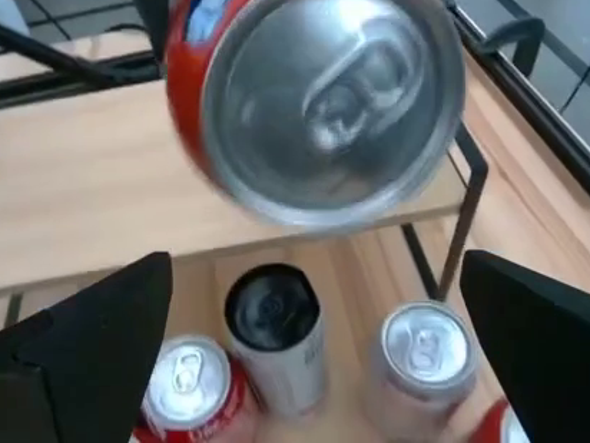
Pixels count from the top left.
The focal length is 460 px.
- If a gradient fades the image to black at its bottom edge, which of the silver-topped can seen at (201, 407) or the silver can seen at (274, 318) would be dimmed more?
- The silver-topped can.
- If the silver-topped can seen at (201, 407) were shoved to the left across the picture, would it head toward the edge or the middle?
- The edge.
